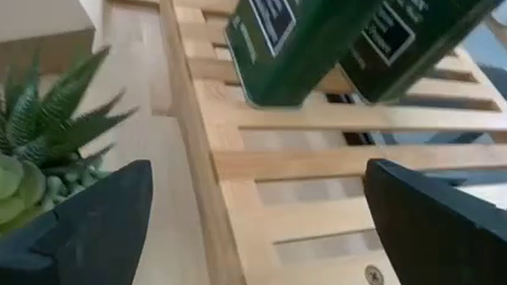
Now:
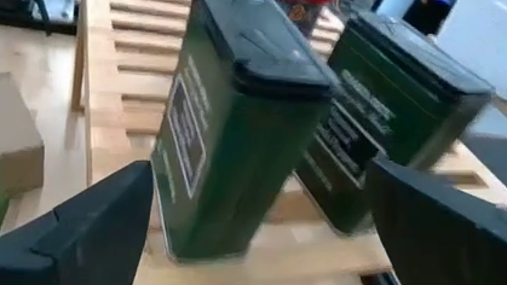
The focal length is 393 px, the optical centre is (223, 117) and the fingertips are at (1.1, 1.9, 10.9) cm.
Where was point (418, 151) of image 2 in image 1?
[437, 40]
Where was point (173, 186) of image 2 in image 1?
[253, 51]
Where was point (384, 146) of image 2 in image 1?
[415, 32]
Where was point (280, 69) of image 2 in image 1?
out of view
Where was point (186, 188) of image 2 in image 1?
[270, 50]
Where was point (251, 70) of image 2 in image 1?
out of view
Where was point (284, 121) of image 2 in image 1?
out of view
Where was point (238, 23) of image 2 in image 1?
out of view
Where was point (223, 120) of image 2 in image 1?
out of view
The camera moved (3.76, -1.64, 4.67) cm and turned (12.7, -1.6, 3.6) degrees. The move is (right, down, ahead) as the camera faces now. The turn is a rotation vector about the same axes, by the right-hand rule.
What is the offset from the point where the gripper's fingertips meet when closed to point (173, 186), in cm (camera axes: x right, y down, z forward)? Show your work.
Match in image 1: (253, 51)
Lens distortion: small
With the camera's turn undone = (253, 51) rotated by (-12.7, 1.6, -3.6) degrees = (262, 137)
Disparity in x = 262 - 173 = 89 px
Pixels from centre = 262 - 223 = 39 px
Depth = (focal length * move right - pixels from centre * move ahead) / disparity = (393 * 3.76 - 39 * 4.67) / 89 = (1477.68 - 182.13) / 89 = 1295.55 / 89 = 14.6 cm
Right of the camera = (x - centre x) * depth / focal length = (173 - 223) * 14.6 / 393 = -1.9 cm
Down from the camera = (y - centre y) * depth / focal length = (186 - 117) * 14.6 / 393 = 2.6 cm
Offset = (right, down, depth) - fingertips = (-1.9, 2.6, 14.6) - (1.1, 1.9, 10.9) = (-3.0, 0.7, 3.7) cm
Would closing now pinch that exact spot? no
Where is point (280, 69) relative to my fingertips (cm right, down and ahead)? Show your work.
Match in image 1: out of view, so can't triangulate
Depth by eye ~ 9.9 cm
Right of the camera = (x - centre x) * depth / focal length = (280 - 223) * 9.9 / 393 = 1.4 cm
Down from the camera = (y - centre y) * depth / focal length = (69 - 117) * 9.9 / 393 = -1.2 cm
Offset = (right, down, depth) - fingertips = (1.4, -1.2, 9.9) - (1.1, 1.9, 10.9) = (0.3, -3.1, -1.0) cm
Would closing now pinch that exact spot? no
